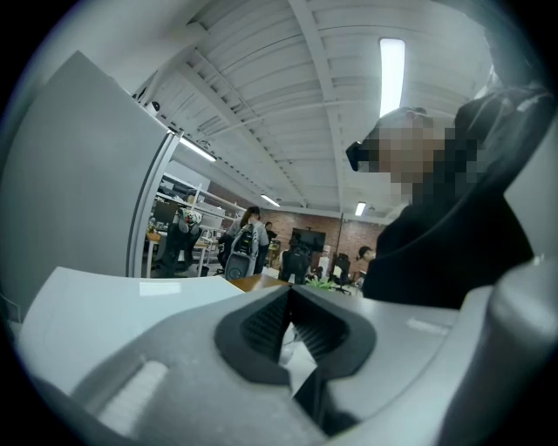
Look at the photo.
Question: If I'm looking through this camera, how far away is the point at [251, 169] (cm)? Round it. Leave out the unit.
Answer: 351

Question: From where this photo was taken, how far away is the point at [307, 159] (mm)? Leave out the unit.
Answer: 2618

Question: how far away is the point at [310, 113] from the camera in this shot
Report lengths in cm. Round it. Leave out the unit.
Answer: 148

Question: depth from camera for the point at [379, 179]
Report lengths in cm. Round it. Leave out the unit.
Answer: 247

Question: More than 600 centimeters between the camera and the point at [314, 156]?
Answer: No

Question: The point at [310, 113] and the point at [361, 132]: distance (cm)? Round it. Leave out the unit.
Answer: 79

